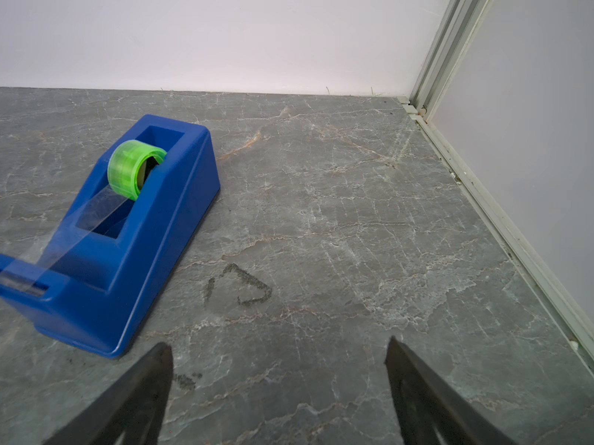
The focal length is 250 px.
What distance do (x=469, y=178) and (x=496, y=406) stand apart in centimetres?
21.3

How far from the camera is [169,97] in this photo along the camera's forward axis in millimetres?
340

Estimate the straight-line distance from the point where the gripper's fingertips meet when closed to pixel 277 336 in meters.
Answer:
0.079

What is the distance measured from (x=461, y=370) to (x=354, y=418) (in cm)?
7.8

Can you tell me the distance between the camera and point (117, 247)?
13.7 centimetres

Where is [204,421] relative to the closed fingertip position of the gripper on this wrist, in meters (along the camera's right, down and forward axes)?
(-0.044, 0.056, 0.044)

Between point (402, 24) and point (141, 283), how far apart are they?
45.0cm

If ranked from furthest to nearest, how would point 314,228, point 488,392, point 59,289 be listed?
point 314,228, point 488,392, point 59,289

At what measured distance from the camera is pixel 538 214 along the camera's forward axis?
0.787 ft

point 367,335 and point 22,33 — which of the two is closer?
point 367,335

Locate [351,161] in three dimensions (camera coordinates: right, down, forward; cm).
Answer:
(6.1, -6.6, 29.2)

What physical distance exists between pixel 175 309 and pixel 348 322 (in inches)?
4.78

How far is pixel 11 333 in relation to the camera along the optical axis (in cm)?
15.1

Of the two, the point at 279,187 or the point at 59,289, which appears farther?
the point at 279,187

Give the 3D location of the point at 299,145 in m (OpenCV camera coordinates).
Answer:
(0.002, -0.088, 0.301)

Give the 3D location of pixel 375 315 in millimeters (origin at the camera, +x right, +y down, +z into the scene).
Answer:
(56, 63, 188)

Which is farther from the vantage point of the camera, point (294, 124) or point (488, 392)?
point (294, 124)

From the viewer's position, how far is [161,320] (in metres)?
0.166

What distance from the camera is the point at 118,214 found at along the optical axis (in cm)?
15.2

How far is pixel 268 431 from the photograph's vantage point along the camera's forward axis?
141mm

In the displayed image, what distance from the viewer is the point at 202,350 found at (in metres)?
0.159

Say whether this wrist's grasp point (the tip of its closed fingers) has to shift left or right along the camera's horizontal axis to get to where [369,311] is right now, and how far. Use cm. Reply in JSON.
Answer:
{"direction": "right", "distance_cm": 6.0}

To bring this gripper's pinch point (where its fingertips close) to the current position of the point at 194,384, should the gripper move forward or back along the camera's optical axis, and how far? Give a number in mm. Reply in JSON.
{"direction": "forward", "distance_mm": 53}

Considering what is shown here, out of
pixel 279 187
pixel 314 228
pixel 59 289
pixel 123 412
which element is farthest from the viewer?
pixel 279 187

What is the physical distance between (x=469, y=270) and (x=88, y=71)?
0.532m

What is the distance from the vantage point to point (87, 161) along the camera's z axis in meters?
0.248

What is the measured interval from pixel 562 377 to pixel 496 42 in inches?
12.98
